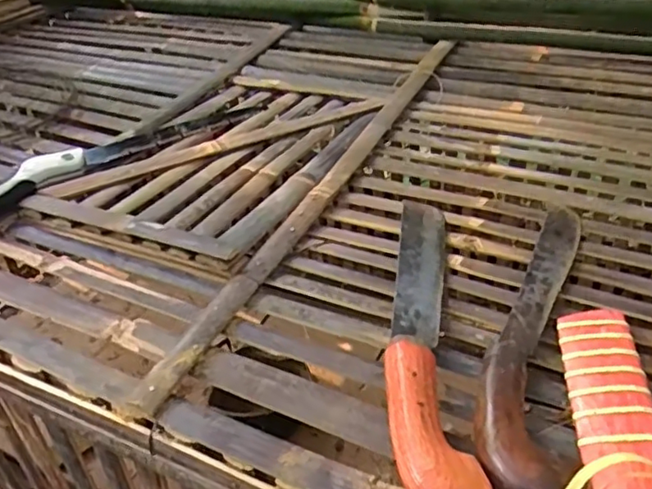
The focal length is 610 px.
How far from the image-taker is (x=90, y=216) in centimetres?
69.8

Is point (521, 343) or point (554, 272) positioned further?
point (554, 272)

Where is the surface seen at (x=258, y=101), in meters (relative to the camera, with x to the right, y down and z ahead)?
(-0.109, -0.233, 0.991)

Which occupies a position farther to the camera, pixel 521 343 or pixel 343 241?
pixel 343 241

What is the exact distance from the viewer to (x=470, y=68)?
100.3 centimetres

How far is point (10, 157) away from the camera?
2.839 feet

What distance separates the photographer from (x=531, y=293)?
561 millimetres

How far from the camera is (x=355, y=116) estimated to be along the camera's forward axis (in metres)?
0.888

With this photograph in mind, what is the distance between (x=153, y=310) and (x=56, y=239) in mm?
191

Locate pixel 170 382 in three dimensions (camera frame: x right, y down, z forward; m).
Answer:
(-0.128, 0.114, 0.502)

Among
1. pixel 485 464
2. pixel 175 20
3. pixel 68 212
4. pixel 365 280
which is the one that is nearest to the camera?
pixel 485 464

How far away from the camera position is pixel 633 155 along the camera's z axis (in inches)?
29.59

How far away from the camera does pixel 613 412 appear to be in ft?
1.466

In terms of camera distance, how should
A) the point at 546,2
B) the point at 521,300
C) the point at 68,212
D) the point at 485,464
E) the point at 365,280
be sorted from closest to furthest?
the point at 485,464, the point at 521,300, the point at 365,280, the point at 68,212, the point at 546,2

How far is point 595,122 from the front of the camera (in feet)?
2.774

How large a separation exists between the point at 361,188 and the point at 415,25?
0.493 m

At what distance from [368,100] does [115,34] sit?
27.52 inches

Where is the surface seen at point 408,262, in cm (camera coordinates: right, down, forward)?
(8.2, 1.8, 60.6)

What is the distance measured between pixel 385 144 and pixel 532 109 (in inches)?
9.31

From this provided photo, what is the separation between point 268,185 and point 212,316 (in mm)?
226

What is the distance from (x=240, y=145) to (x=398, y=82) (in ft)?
0.965

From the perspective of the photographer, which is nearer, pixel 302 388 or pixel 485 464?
pixel 485 464

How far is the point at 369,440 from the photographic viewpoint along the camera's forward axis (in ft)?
1.527
